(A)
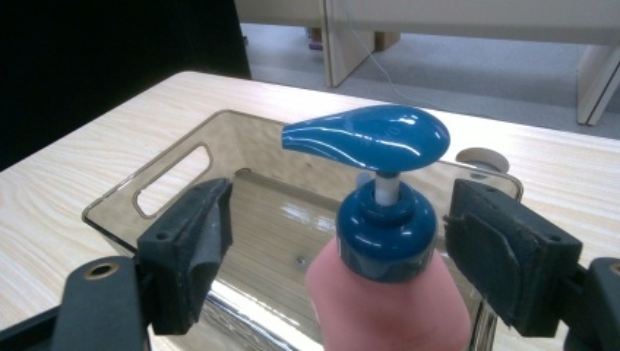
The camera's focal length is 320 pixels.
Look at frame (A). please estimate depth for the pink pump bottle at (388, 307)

0.117 m

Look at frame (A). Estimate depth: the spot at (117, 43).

1.008 m

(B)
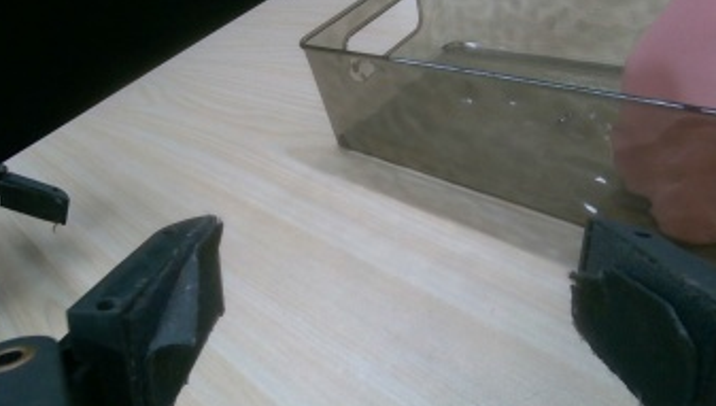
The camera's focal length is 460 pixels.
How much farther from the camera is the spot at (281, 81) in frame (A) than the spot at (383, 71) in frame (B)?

1.684 m

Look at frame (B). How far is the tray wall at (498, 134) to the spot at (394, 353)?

0.110 m

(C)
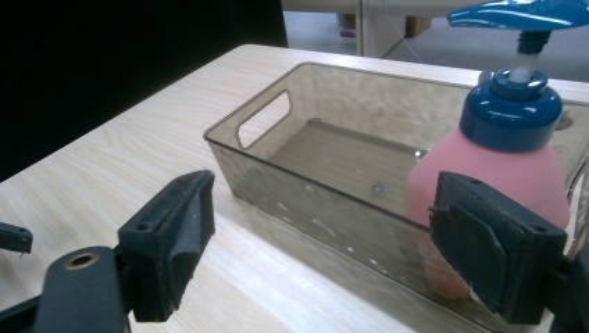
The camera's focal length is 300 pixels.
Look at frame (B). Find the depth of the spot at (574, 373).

0.177 m

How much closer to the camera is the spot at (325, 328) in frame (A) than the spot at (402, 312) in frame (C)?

0.059 m

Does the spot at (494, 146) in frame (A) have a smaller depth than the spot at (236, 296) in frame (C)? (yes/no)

No

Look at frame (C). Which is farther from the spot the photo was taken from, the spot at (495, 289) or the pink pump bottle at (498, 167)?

The pink pump bottle at (498, 167)

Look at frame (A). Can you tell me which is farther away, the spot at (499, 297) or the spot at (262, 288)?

The spot at (262, 288)

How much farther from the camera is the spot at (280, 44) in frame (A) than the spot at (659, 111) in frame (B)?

2.199 m

